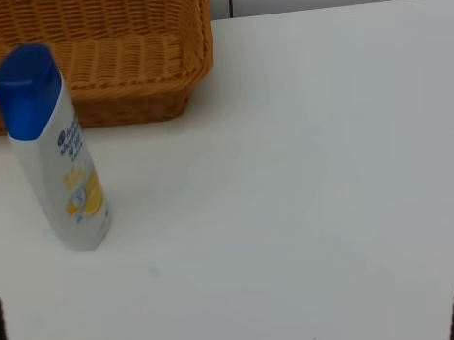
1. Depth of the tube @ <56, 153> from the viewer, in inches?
15.4 in from the camera.
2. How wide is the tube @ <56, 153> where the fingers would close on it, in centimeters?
4.6 cm, roughly.
